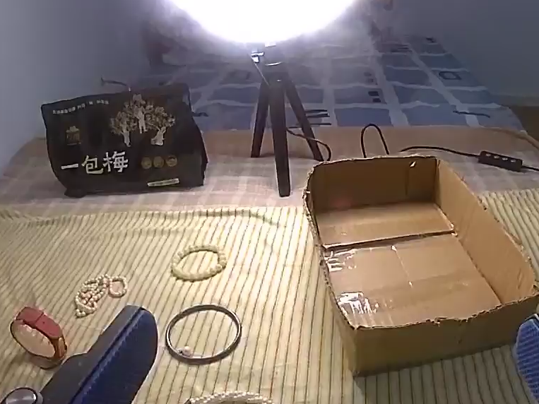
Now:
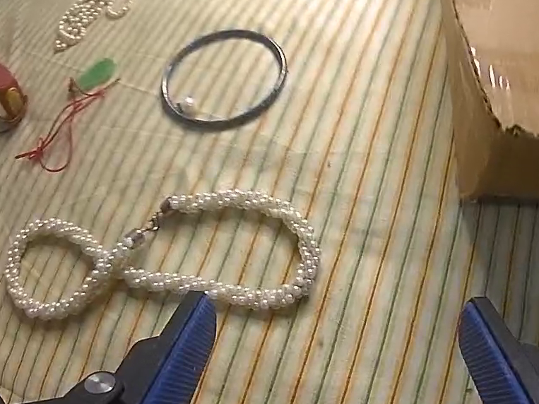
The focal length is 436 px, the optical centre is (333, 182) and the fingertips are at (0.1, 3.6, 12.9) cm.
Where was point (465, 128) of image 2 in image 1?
[343, 337]
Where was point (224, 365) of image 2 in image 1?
out of view
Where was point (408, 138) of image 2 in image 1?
[318, 352]
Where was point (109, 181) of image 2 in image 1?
[144, 397]
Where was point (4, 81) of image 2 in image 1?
[56, 333]
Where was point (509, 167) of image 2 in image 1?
[367, 349]
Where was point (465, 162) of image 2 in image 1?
[348, 356]
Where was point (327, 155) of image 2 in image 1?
[274, 368]
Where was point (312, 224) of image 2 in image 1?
[273, 403]
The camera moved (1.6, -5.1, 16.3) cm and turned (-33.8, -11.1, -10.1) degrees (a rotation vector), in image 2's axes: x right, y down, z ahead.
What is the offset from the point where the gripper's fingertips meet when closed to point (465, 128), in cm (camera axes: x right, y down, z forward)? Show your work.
Same point in image 1: (343, 337)
Lens distortion: too large to triangulate
Estimated depth ≈ 17.0 cm
Right of the camera ≈ 5.4 cm
Down from the camera ≈ -2.2 cm
Offset = (right, down, depth) - fingertips = (5.4, -2.2, 17.0) - (0.1, 3.6, 12.9) = (5.3, -5.8, 4.1) cm
If I closed now, would that point be between the fingertips? no
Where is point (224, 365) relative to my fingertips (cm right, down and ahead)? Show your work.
Same point in image 1: out of view, so can't triangulate
Estimated depth ≈ 16.6 cm
Right of the camera ≈ -4.5 cm
Down from the camera ≈ 7.6 cm
Offset = (right, down, depth) - fingertips = (-4.5, 7.6, 16.6) - (0.1, 3.6, 12.9) = (-4.6, 4.0, 3.7) cm
If I closed now, would that point be between the fingertips? no
